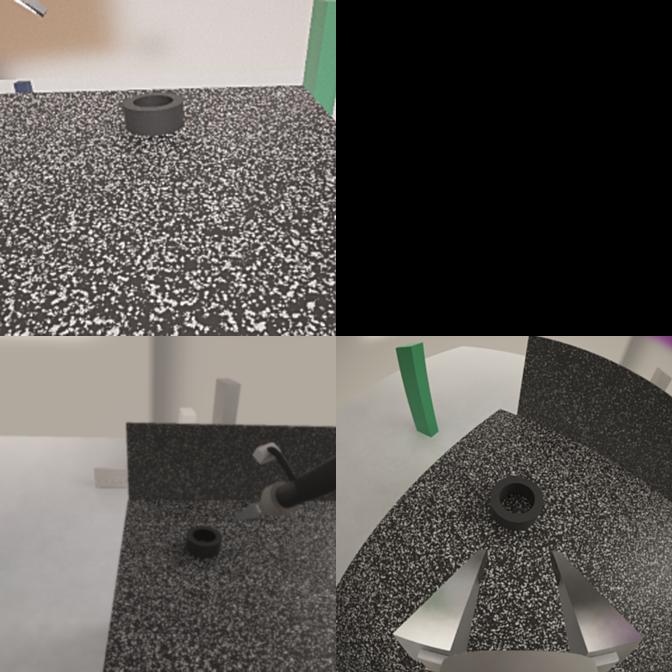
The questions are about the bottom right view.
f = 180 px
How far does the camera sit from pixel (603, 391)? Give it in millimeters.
499 mm
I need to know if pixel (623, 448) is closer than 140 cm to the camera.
Yes
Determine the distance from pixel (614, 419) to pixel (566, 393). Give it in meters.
0.213 m
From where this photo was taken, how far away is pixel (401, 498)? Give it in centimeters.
42.2 cm
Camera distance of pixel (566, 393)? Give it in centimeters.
59.5 cm
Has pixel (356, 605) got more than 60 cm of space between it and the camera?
No
